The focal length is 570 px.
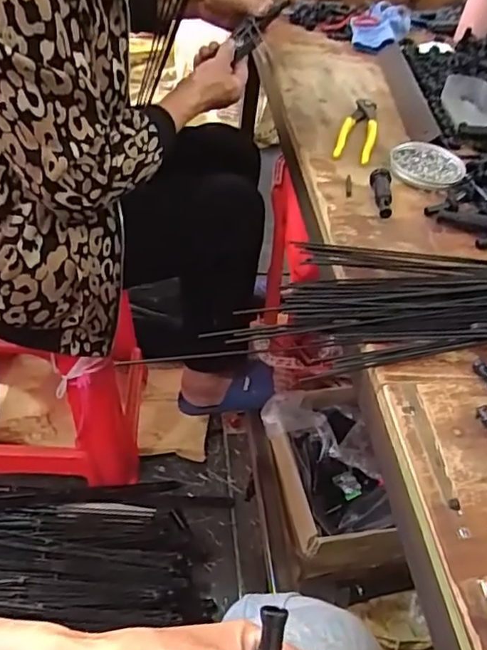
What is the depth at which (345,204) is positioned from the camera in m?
0.641

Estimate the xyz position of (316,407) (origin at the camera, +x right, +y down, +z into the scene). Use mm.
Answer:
(146, 167, 1124)

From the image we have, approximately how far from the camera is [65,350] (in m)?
0.852

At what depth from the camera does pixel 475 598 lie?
33.3 centimetres

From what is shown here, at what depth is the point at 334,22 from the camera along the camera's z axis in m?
1.023

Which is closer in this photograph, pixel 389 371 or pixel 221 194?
pixel 389 371

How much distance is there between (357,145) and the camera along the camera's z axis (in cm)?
73.3

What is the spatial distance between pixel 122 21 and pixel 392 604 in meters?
1.017

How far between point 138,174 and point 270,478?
60.0 cm

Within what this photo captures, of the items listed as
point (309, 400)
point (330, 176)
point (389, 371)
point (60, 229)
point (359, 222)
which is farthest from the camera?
point (309, 400)

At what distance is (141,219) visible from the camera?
1.006 meters

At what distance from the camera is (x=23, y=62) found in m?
0.581

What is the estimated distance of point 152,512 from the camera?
3.601 feet

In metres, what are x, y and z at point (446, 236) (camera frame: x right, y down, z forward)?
(0.218, -0.094, 0.622)

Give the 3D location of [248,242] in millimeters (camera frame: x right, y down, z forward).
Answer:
(10, -146, 1050)

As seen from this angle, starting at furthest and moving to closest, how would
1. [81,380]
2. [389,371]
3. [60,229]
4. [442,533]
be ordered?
[81,380], [60,229], [389,371], [442,533]

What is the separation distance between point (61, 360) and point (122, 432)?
0.997ft

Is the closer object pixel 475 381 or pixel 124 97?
pixel 475 381

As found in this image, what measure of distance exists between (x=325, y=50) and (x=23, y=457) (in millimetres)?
868

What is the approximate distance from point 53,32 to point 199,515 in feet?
2.841

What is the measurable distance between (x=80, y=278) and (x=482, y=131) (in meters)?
0.562

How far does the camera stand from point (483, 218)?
2.076ft

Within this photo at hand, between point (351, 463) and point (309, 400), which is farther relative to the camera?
point (309, 400)
